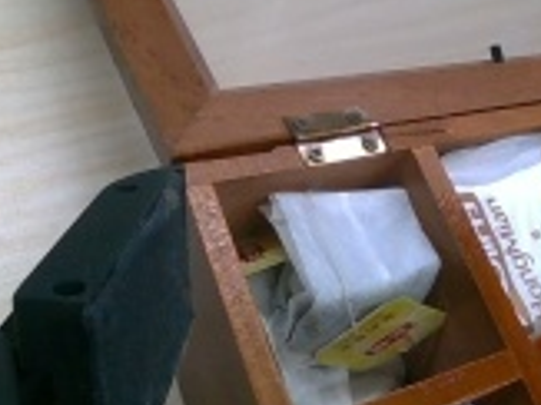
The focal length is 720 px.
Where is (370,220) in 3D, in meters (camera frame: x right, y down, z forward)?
(0.025, 0.004, 0.179)

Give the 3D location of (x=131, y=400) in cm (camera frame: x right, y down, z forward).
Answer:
(-1.5, 2.1, 7.9)

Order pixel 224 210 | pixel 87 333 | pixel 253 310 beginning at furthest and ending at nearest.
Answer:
pixel 224 210
pixel 253 310
pixel 87 333

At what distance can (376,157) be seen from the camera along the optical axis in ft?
0.593

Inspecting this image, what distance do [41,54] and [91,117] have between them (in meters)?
0.026

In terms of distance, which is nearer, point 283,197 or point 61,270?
point 61,270

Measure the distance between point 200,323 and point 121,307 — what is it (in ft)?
0.298

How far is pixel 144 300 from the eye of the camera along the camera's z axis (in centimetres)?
8.3

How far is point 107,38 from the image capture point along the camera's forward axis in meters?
0.190

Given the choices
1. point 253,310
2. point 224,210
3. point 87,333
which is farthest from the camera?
point 224,210

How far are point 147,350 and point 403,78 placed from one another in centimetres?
13.9

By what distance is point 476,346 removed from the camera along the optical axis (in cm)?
17.3

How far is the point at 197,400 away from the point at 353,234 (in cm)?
5.5

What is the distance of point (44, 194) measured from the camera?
0.205 m

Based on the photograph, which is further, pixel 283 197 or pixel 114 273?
pixel 283 197

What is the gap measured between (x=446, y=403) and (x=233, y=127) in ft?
0.260

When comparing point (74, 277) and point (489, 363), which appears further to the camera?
point (489, 363)

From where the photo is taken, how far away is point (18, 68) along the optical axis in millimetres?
221

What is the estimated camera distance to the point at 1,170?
204 millimetres

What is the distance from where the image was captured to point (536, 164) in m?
0.212

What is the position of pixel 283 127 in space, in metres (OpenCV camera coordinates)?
(0.003, -0.018, 0.177)

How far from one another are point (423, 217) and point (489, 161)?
0.037 meters

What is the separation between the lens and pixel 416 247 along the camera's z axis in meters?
0.177
